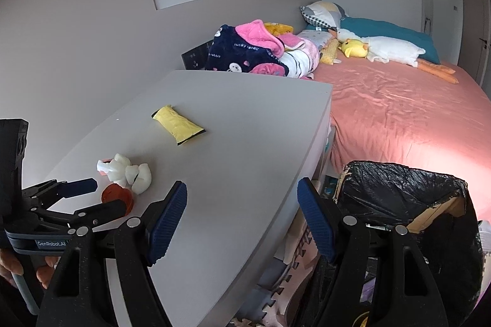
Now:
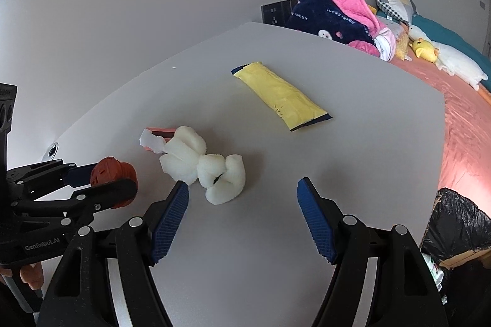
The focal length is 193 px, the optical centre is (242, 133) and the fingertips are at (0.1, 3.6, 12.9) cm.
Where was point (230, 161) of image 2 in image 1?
[141, 166]
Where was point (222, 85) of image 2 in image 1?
[148, 127]
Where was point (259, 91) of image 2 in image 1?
[165, 125]
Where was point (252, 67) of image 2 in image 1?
[162, 110]
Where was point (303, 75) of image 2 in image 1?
[199, 107]
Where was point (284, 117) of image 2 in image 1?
[176, 138]
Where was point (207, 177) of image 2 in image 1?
[130, 178]
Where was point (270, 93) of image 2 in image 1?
[169, 125]
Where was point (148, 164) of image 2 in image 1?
[103, 180]
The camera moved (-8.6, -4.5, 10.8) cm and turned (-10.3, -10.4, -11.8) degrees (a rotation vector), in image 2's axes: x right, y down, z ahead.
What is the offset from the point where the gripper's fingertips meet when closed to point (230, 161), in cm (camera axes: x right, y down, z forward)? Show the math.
In image 1: (141, 166)
Lens distortion: too large to triangulate
Depth by eye ≈ 14.5 cm
Right of the camera = (x - centre x) × depth / focal length = (230 - 242) × 14.5 / 193 = -0.9 cm
Down from the camera = (y - centre y) × depth / focal length = (161 - 133) × 14.5 / 193 = 2.1 cm
Offset = (right, down, depth) - fingertips = (-0.9, 2.1, 14.5) - (0.1, 3.6, 12.9) = (-1.0, -1.5, 1.6) cm
If I closed now, would that point be between the fingertips? no
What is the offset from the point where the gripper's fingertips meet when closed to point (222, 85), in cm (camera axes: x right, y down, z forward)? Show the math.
In image 1: (148, 127)
Lens distortion: too large to triangulate
Depth by eye ≈ 26.4 cm
Right of the camera ≈ -2.8 cm
Down from the camera ≈ -6.8 cm
Offset = (right, down, depth) - fingertips = (-2.8, -6.8, 26.4) - (0.1, 3.6, 12.9) = (-2.9, -10.4, 13.5) cm
If I closed now, would that point be between the fingertips? no
